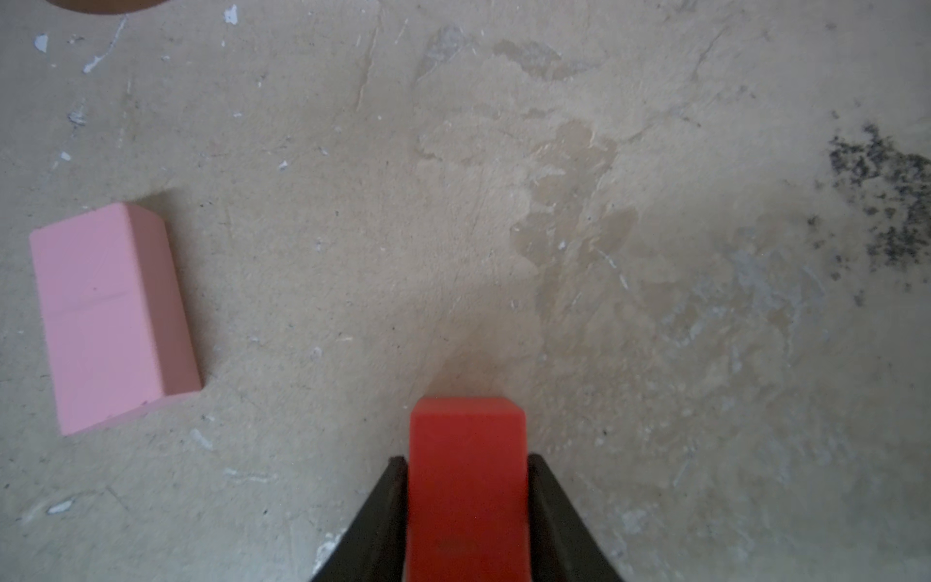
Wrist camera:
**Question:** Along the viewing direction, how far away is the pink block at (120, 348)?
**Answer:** 9.7 centimetres

